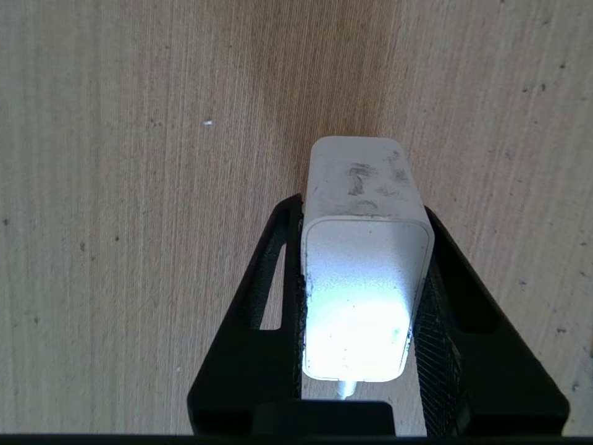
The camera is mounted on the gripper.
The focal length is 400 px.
> So which is further, the white adapter at (364, 272) or the wooden counter at (77, 216)? Reply in plain English.
The wooden counter is farther.
> Please tell me the depth of pixel (278, 360) as seen from the camera. A rough figure will do. Reply in plain English.
I'd estimate 0.07 m.
> depth check: pixel (380, 108) beyond pixel (26, 395)? (yes/no)
no
> Looking at this photo, what's the depth of pixel (83, 214)? A rough figure will do. Reply in plain English.
0.15 m.
